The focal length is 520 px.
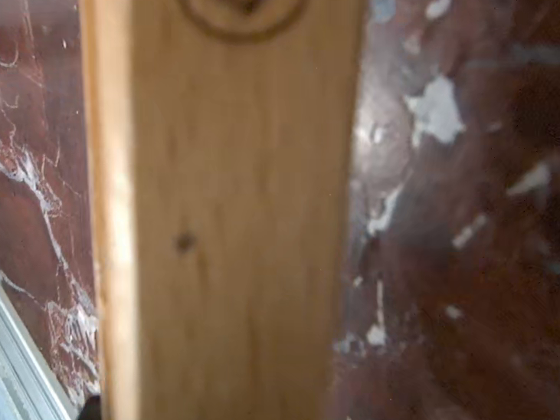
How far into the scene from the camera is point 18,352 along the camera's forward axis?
29.3 cm

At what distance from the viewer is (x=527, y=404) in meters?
0.098

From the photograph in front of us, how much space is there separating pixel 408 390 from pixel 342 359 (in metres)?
0.015

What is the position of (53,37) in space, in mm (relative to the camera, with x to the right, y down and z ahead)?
(-76, -53, 155)

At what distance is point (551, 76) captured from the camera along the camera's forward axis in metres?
0.075

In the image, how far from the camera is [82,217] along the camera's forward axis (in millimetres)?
185

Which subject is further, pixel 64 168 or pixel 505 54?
pixel 64 168

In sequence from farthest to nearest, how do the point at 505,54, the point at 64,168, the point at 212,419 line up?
the point at 64,168, the point at 505,54, the point at 212,419

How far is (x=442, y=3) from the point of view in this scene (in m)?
0.080

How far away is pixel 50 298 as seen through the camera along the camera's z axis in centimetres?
23.4

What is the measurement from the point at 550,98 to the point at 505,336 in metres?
0.038

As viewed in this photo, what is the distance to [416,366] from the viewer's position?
0.110 meters

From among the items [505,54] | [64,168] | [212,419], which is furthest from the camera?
[64,168]

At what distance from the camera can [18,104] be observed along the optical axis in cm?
19.1

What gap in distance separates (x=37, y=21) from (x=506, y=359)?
157mm

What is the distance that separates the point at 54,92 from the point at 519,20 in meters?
0.145

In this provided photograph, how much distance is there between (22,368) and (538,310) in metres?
0.289

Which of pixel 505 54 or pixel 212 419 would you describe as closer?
pixel 212 419

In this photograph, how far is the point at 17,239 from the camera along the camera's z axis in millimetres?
242

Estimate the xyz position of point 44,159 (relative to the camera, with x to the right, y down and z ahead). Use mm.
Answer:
(-94, -18, 190)

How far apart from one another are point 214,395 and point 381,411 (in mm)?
77

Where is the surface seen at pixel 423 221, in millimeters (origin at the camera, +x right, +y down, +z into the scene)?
(23, 1, 96)
